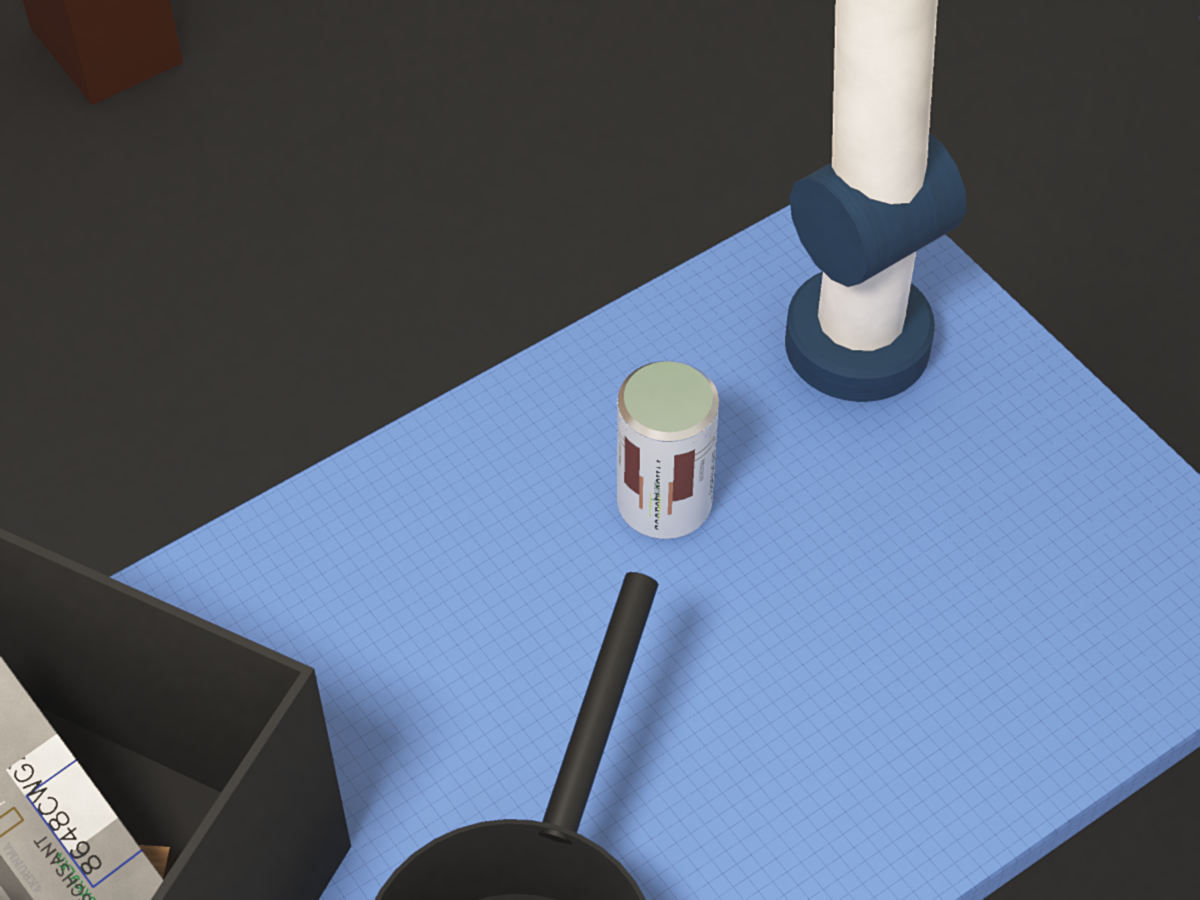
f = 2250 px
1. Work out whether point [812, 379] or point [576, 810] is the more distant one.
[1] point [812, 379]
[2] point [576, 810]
[1] point [812, 379]
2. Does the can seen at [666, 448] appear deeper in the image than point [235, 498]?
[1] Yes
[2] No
[2] No
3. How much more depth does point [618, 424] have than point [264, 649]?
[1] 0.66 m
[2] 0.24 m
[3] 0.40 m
[2] 0.24 m
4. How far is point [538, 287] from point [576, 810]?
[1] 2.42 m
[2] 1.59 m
[2] 1.59 m
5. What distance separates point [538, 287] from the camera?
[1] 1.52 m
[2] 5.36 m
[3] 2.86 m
[3] 2.86 m
